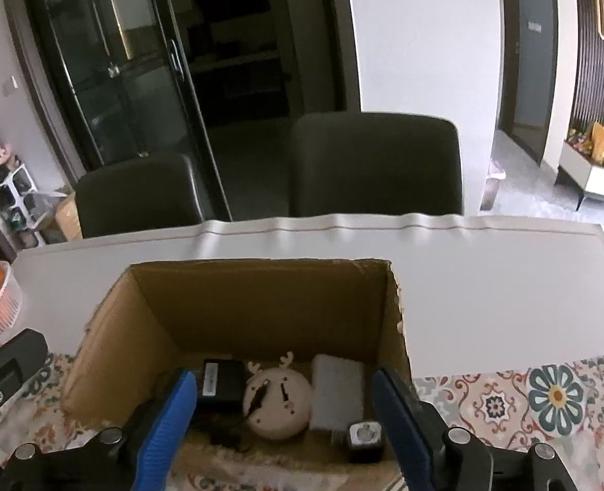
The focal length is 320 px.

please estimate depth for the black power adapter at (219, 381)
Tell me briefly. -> 0.281 metres from the camera.
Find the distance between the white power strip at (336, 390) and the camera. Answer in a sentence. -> The white power strip at (336, 390) sits about 0.265 metres away.
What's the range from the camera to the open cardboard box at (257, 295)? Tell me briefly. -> About 0.261 metres from the camera.
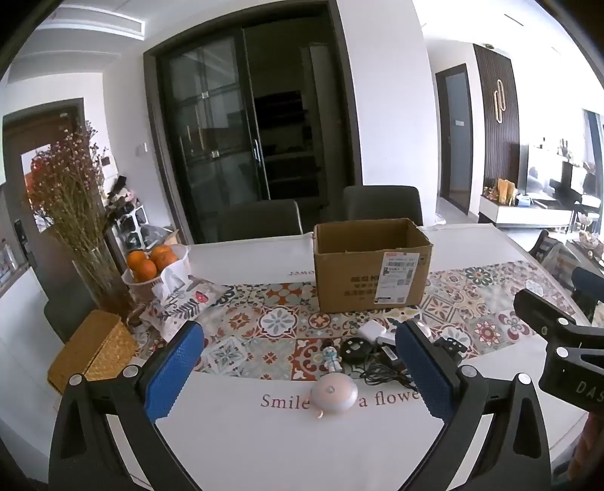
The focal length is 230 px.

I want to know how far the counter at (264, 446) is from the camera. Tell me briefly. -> Close to 0.262 metres.
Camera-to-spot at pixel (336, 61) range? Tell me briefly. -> Looks like 1.210 metres.
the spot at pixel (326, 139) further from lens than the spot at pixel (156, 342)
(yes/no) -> yes
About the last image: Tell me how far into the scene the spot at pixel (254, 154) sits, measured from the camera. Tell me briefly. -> 1.585 metres or so.
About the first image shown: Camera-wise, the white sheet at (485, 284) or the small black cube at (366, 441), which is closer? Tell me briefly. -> Should be the small black cube.
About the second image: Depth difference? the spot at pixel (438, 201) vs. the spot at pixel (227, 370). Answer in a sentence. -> The spot at pixel (438, 201) is farther by 2.742 metres.
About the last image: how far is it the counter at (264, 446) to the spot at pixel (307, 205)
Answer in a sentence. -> I get 3.098 metres.
